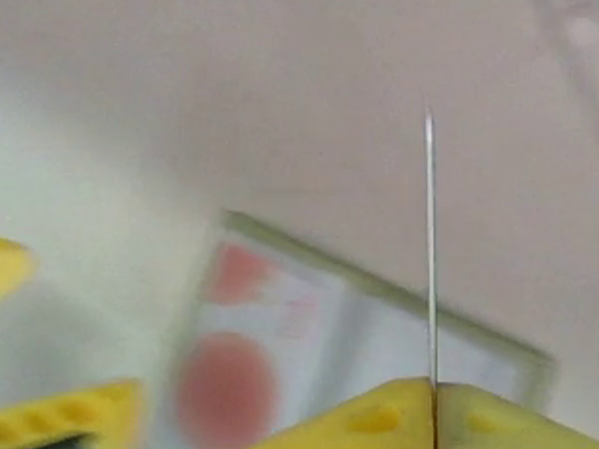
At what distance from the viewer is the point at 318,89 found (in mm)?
336

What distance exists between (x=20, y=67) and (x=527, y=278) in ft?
1.007

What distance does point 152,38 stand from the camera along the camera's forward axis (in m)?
0.393

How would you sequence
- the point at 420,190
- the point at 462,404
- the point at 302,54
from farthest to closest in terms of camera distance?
the point at 302,54 → the point at 420,190 → the point at 462,404

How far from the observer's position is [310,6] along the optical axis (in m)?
0.342

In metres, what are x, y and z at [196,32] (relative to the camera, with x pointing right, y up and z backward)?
(-0.049, 0.093, -0.378)

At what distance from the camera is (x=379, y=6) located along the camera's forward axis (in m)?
0.322

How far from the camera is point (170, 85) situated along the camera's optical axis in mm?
383

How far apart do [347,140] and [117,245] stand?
0.133m

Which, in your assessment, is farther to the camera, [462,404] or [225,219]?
[225,219]

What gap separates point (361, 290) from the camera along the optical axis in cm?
31.2

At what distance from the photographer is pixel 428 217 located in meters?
0.298

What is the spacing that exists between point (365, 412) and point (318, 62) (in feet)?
0.879

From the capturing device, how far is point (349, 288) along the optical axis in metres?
0.314

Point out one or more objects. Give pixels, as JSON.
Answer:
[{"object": "held card", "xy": [430, 243]}]

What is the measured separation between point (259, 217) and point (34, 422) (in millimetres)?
127

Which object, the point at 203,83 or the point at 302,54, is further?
the point at 203,83

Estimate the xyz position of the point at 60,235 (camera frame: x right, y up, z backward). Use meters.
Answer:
(-0.118, -0.004, -0.415)
